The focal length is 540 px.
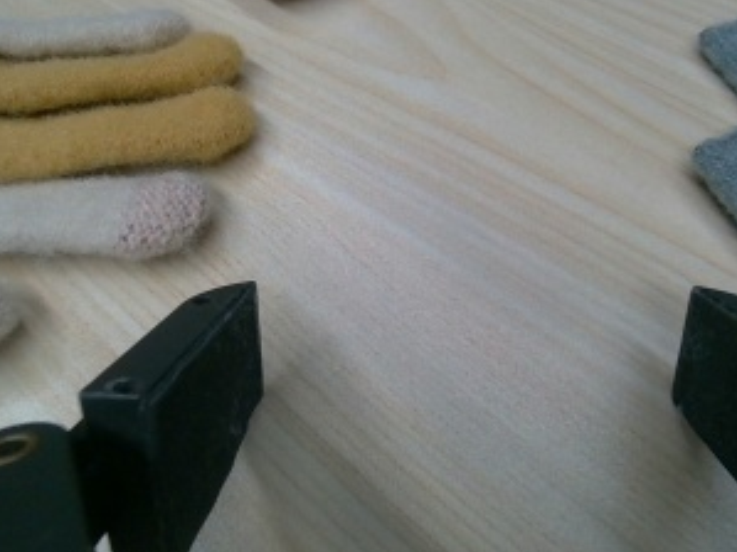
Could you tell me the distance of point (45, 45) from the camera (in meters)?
0.137

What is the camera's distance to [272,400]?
4.09 inches

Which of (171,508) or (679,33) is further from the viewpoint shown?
(679,33)

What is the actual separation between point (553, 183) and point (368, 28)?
73mm

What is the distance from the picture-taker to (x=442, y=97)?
0.458ft

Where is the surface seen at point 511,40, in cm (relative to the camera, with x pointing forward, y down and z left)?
(14.9, -6.7, -4.1)

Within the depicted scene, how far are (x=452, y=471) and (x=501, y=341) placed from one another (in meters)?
0.027

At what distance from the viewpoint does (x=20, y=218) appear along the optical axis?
11.8 centimetres

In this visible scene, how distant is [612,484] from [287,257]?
0.257 feet

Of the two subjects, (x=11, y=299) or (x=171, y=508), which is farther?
(x=11, y=299)

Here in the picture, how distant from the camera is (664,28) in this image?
0.147 meters

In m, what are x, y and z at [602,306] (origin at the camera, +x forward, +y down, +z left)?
(0.107, 0.006, -0.049)

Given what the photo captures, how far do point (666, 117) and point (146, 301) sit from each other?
13.2cm

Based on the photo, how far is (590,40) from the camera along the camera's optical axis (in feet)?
0.481

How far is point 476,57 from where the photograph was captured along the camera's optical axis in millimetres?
146

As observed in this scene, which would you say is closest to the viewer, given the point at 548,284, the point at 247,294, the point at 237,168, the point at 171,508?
the point at 171,508

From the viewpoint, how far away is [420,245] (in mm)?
118

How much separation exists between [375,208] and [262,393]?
1.88 inches

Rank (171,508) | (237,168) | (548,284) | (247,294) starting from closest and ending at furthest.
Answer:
(171,508), (247,294), (548,284), (237,168)

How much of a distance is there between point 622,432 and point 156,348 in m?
0.080

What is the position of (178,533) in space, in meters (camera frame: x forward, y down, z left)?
(0.066, 0.031, 0.023)

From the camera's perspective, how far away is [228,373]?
0.256 feet

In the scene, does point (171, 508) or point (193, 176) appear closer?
point (171, 508)
